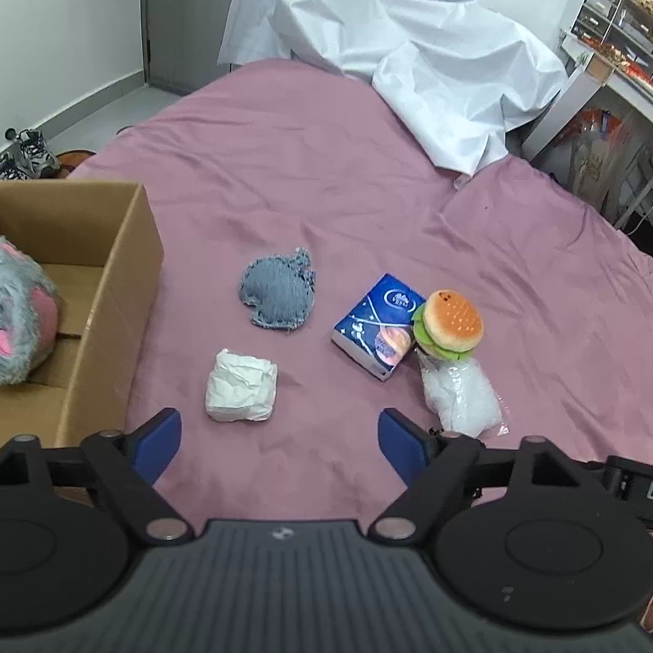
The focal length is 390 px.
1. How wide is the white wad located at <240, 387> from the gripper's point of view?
46 mm
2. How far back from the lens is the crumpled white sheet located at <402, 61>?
534 mm
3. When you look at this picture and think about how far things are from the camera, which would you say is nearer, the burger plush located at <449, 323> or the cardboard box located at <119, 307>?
the cardboard box
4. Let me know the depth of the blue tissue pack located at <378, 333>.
276 mm
